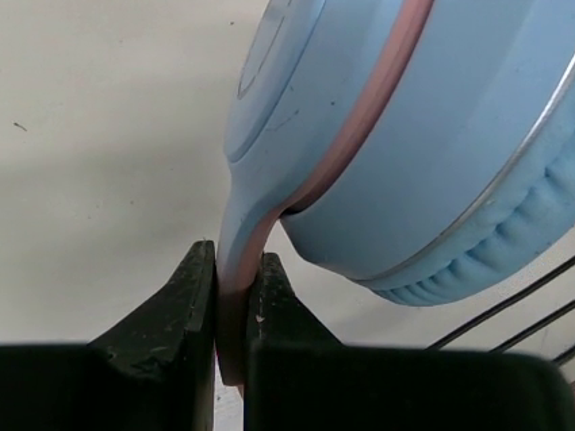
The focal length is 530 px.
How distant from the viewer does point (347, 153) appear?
0.289 ft

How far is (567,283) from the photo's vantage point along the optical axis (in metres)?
0.537

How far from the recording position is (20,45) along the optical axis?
25.2 centimetres

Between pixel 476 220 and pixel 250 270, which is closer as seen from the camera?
pixel 476 220

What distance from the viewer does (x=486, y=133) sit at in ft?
0.245

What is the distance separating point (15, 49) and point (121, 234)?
10.7 cm

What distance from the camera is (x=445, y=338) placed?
0.436m

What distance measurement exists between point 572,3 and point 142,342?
0.077 meters

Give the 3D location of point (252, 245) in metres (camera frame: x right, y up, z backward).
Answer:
(-0.007, -0.006, -0.109)

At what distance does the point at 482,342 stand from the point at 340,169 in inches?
16.55

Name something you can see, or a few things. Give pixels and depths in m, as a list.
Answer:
- ear cup [463, 76]: 0.075 m

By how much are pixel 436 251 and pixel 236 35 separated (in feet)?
0.869

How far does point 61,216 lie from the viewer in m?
0.265

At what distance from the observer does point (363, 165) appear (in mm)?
86

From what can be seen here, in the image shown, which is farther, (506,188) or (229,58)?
(229,58)

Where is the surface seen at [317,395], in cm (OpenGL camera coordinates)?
(0.2, -1.2, -3.4)

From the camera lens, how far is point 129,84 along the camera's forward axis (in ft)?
0.931
